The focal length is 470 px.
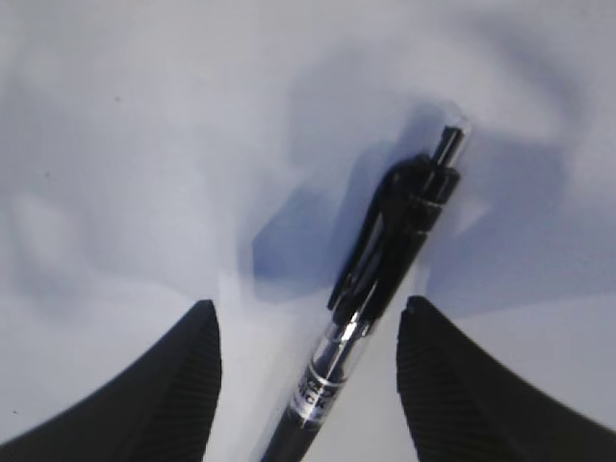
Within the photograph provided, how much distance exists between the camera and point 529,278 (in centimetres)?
12.3

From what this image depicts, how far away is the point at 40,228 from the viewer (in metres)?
0.138

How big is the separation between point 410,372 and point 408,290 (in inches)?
1.08

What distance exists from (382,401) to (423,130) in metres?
0.084

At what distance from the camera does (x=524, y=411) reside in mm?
71

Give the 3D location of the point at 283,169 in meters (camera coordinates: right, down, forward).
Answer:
(-0.007, -0.011, 0.121)

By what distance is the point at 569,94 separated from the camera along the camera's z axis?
0.105 metres

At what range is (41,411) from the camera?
0.167m

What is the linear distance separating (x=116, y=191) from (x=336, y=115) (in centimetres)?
6.4

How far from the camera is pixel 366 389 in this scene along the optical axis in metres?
0.144

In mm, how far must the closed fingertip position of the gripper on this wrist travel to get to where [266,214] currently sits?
28

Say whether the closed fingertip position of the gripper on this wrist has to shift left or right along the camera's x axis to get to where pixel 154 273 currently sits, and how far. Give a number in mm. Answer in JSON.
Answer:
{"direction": "left", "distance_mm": 44}

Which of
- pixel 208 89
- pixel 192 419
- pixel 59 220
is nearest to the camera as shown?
pixel 192 419

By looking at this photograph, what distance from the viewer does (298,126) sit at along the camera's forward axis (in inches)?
4.57

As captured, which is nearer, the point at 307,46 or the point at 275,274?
the point at 307,46

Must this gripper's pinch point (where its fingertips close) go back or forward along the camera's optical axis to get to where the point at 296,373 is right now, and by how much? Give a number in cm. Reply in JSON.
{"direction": "forward", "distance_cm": 2.4}

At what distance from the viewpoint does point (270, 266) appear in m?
0.132

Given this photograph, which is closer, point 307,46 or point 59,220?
point 307,46

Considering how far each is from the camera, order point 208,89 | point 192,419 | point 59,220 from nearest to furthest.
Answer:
point 192,419 → point 208,89 → point 59,220

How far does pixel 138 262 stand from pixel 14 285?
1.70 inches

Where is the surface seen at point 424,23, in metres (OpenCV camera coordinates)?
(0.025, -0.041, 0.104)

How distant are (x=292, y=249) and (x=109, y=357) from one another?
7.4 centimetres

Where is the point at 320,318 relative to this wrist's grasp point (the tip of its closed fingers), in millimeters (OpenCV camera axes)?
(4, 5, 15)

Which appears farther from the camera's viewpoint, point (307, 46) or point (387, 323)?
point (387, 323)

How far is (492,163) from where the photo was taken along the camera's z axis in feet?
0.371

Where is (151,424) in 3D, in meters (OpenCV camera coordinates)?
(-0.024, 0.032, 0.071)
